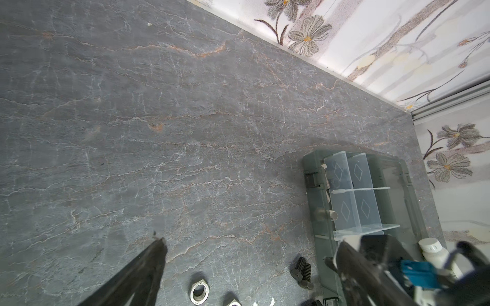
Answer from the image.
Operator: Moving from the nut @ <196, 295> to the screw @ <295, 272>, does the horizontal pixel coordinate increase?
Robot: yes
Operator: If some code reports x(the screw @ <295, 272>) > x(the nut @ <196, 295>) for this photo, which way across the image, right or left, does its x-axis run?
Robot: right
